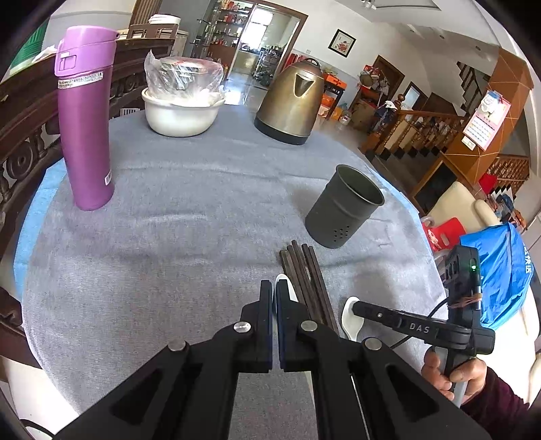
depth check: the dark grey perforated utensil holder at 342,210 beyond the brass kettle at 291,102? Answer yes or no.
No
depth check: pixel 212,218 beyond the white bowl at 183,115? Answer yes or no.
No
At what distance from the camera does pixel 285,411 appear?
14.1 cm
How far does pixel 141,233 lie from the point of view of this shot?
20.6 cm
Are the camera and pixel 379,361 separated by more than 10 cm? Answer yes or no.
No
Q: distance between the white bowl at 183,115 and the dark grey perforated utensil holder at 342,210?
31.3 cm
